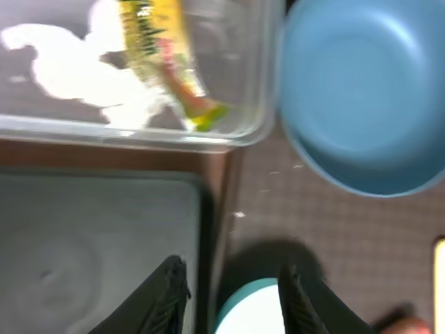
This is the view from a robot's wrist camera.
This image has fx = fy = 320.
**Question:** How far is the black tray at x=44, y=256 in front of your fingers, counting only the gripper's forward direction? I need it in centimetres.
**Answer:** Around 12.8 cm to go.

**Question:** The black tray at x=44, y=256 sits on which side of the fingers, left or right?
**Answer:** Left, that's it.

